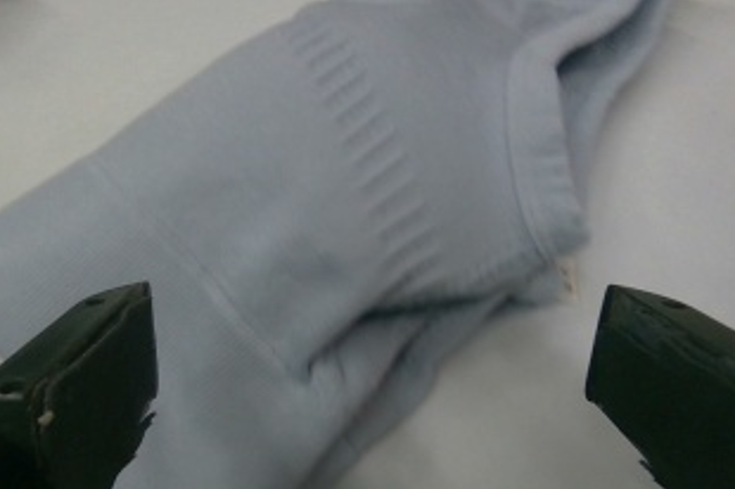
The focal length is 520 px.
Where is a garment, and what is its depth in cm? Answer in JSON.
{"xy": [335, 198], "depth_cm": 14.0}
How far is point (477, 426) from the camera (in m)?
0.146
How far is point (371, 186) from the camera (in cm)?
13.9
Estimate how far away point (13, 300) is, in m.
0.145
